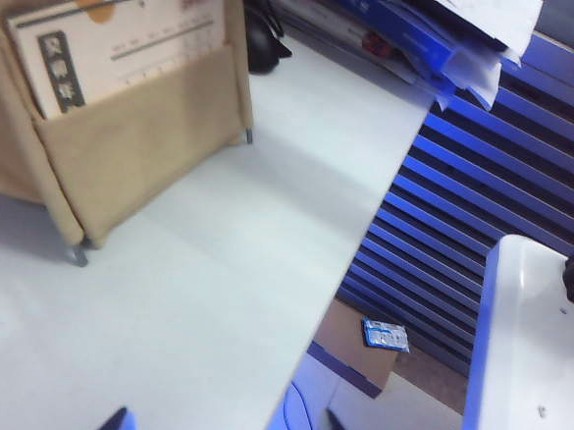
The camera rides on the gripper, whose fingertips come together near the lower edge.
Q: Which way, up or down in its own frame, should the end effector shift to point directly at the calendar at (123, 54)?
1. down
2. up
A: 2. up
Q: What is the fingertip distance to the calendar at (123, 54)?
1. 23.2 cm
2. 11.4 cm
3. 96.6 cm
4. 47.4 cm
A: 1. 23.2 cm
